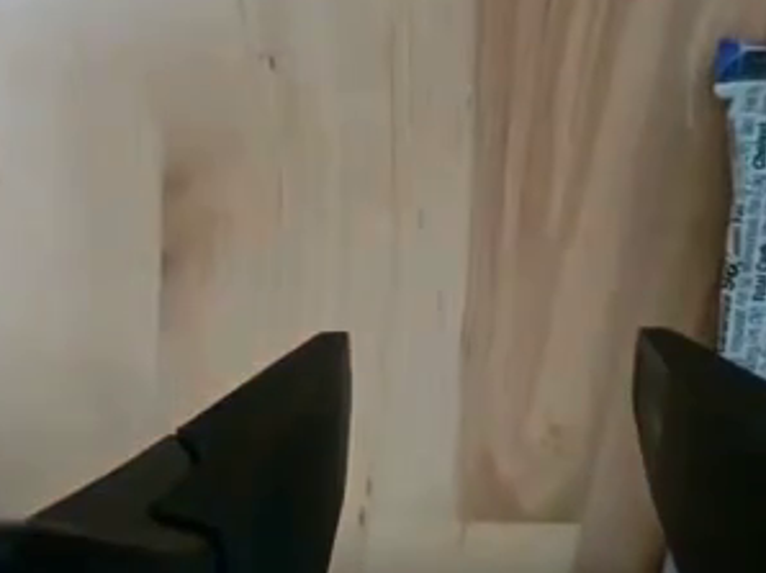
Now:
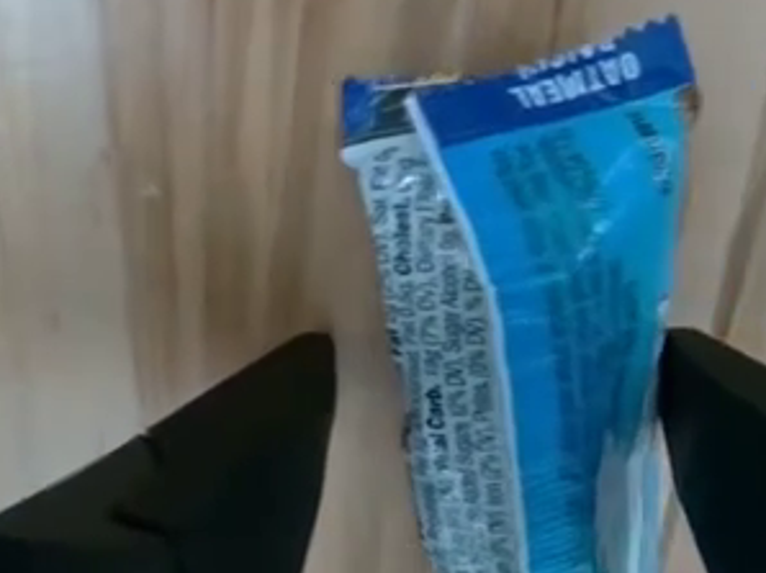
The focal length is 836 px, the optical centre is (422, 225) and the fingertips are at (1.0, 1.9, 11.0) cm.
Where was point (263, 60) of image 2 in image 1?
[577, 37]
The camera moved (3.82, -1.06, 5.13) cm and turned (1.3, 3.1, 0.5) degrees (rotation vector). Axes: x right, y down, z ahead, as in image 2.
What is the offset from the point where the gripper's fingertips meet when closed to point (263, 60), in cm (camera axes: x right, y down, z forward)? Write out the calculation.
In image 1: (577, 37)
Lens distortion: small
Without the rotation = (577, 37) rotated by (-1.3, -3.1, -0.5) degrees = (528, 57)
Shift in x = 528 - 263 = 265 px
Pixels from centre = 528 - 422 = 106 px
Depth = (focal length * move right - pixels from centre * move ahead) / shift = (836 * 3.82 - 106 * 5.13) / 265 = (3193.52 - 543.78) / 265 = 2649.74 / 265 = 10.0 cm
Right of the camera = (x - centre x) * depth / focal length = (263 - 422) * 10.0 / 836 = -1.9 cm
Down from the camera = (y - centre y) * depth / focal length = (60 - 225) * 10.0 / 836 = -2.0 cm
Offset = (right, down, depth) - fingertips = (-1.9, -2.0, 10.0) - (1.0, 1.9, 11.0) = (-2.9, -3.9, -1.0) cm
Between the fingers? no
